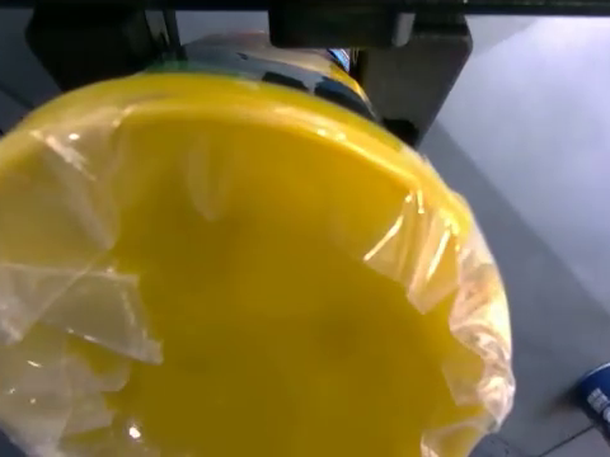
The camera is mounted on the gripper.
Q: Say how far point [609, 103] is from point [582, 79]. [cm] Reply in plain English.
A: Approximately 2.6 centimetres.
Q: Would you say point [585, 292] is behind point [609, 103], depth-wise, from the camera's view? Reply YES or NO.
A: YES
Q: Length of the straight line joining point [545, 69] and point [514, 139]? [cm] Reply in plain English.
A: Looks like 4.2 centimetres.
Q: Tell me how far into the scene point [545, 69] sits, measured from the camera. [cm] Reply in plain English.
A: Point [545, 69] sits about 23.7 centimetres away.
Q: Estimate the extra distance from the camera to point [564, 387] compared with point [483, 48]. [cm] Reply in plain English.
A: Just about 15.1 centimetres.
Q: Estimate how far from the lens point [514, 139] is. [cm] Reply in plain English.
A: The depth is 25.8 centimetres.
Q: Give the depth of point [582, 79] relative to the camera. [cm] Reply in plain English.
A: Somewhere near 24.1 centimetres.
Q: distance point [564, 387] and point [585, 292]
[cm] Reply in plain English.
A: About 11.4 centimetres, straight-line.
